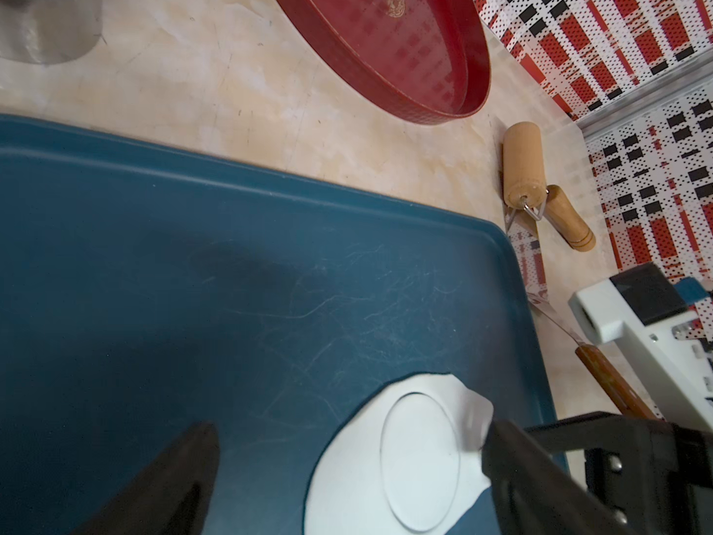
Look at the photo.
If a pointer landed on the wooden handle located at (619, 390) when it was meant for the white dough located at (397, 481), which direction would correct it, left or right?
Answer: left
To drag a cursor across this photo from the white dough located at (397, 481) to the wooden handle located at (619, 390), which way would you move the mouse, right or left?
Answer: right
